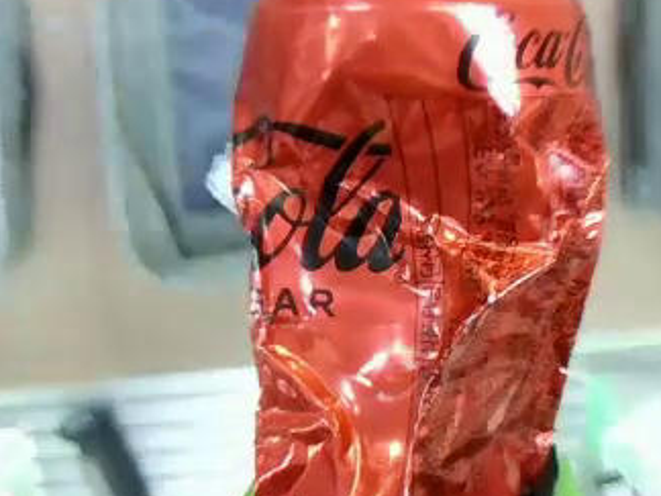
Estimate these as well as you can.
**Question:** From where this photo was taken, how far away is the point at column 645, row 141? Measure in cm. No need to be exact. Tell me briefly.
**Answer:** Roughly 51 centimetres.

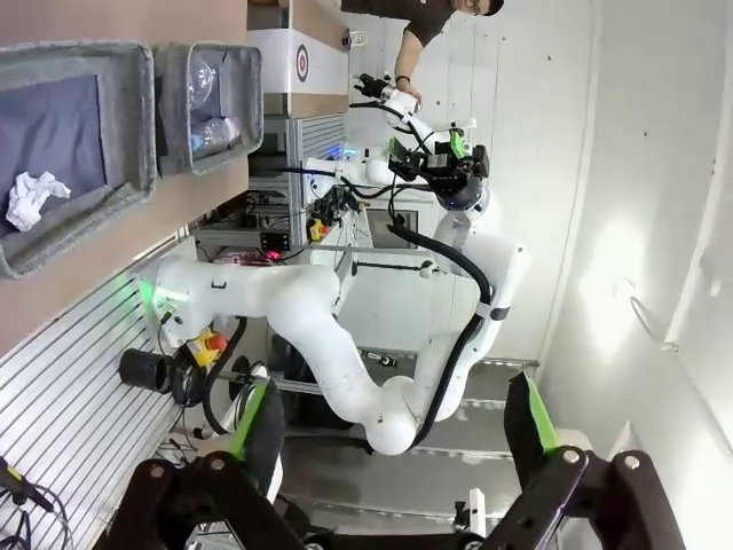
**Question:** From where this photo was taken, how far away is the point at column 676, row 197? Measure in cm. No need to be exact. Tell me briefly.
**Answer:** Roughly 177 centimetres.

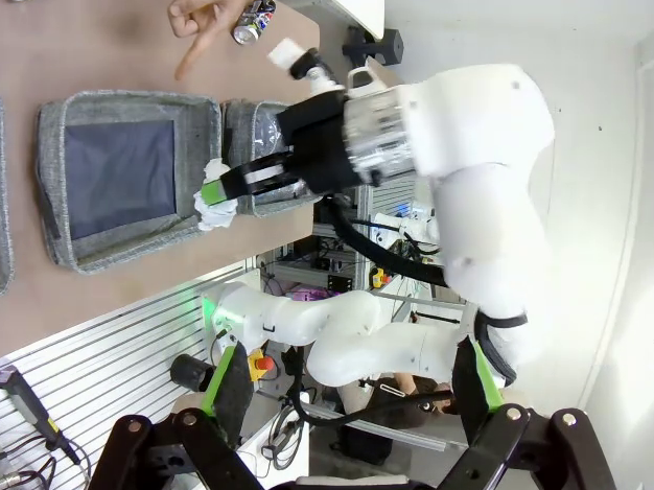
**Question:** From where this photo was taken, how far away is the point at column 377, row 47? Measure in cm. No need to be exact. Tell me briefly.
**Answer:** Roughly 280 centimetres.

